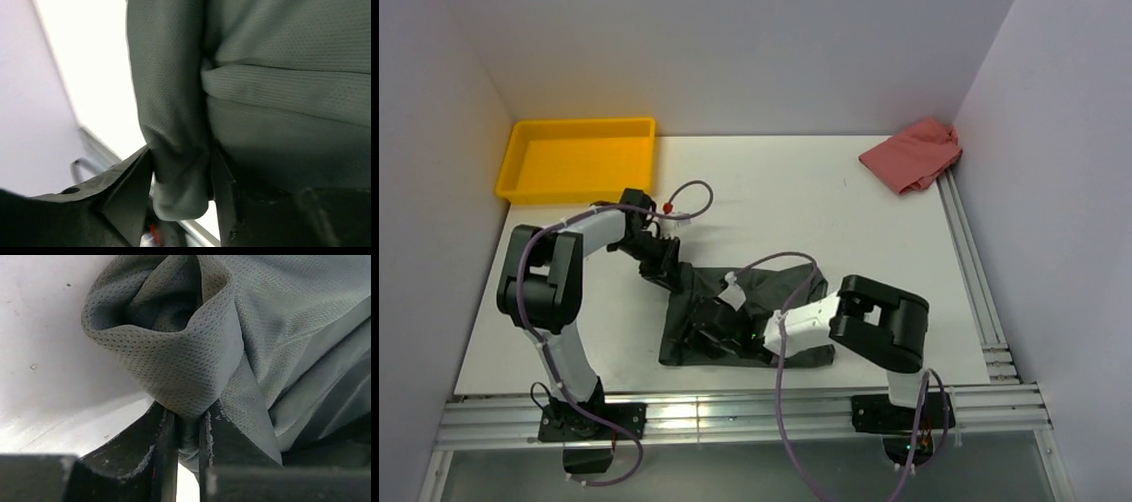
### How far is the t-shirt at (181, 349) from my fingertips in metres? Digits only.
0.049

